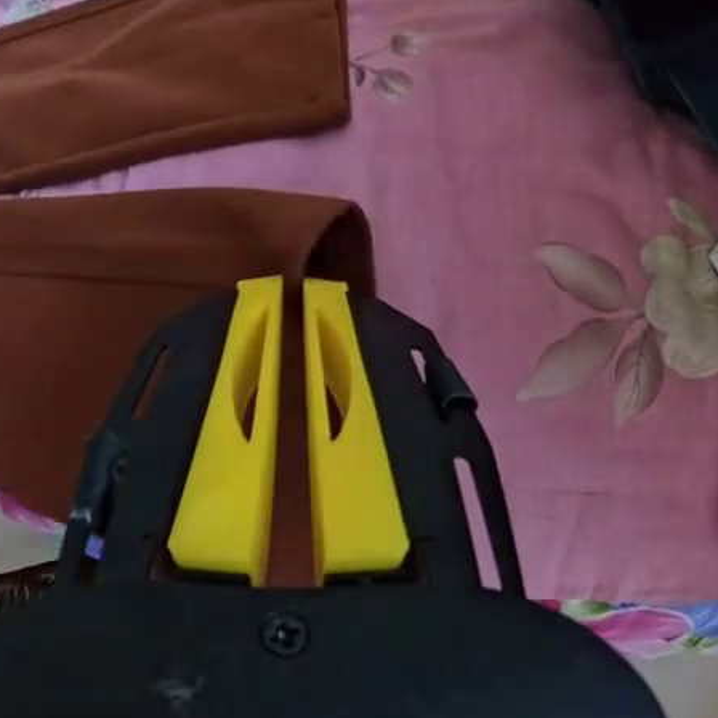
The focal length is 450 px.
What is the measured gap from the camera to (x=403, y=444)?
80mm

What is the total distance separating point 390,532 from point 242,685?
3.1 cm

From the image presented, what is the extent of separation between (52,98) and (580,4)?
0.415 m

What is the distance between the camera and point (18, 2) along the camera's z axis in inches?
12.93

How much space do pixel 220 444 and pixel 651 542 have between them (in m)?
0.232

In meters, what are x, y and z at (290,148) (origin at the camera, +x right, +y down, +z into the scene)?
(-0.038, -0.122, 0.241)

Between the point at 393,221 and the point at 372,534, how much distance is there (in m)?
0.189

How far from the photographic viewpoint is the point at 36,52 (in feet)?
0.971

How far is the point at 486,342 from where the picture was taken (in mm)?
216

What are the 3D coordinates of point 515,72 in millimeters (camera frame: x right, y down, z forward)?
(101, -167, 230)

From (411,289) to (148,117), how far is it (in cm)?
21.1

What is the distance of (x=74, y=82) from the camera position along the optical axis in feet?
0.859

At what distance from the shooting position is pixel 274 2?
259 mm

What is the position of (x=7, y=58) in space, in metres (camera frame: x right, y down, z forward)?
(-0.356, -0.299, 0.298)

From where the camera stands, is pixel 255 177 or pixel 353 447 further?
pixel 255 177

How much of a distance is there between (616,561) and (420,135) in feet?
0.825

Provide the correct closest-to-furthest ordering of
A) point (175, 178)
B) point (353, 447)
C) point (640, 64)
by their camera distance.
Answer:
point (353, 447) → point (640, 64) → point (175, 178)

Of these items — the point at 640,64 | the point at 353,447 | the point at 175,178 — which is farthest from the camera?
the point at 175,178

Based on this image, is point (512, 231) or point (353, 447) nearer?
point (353, 447)

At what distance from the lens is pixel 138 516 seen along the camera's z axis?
63 mm

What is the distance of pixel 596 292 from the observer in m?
0.212

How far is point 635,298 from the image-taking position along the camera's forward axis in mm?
209

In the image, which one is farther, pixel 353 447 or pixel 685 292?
pixel 685 292
